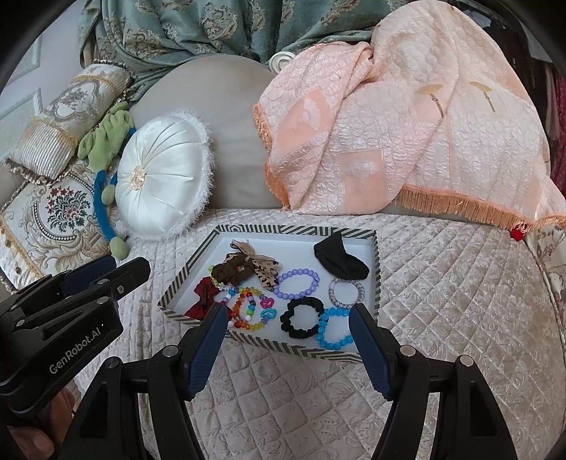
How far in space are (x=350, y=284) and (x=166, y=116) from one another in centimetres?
63.4

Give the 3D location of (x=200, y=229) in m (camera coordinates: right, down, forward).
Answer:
(-0.227, -0.060, 0.551)

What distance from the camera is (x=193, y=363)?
0.069 meters

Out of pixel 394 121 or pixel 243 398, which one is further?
pixel 394 121

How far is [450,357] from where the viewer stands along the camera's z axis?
19.8cm

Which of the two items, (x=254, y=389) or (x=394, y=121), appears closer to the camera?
(x=254, y=389)

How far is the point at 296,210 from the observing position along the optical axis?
0.528m

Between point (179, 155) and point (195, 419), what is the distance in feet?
1.775

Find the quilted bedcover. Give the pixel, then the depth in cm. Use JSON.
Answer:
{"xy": [442, 283], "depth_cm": 28.8}

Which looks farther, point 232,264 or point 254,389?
point 232,264

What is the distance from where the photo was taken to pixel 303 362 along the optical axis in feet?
0.808

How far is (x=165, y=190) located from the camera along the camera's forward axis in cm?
47.3

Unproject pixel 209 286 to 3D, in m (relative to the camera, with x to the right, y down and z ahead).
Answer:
(-0.128, 0.060, 0.354)

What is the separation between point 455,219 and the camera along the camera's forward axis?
0.394m

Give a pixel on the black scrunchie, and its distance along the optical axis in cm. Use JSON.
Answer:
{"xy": [301, 317], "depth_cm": 29.7}

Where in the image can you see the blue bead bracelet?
(335, 329)

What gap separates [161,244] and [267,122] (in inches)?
16.52

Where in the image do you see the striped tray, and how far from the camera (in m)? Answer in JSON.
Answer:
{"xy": [294, 348], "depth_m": 0.236}

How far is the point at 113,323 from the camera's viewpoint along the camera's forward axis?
7.3cm

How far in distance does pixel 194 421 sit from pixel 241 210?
1.807ft

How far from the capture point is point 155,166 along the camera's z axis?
46.8 cm
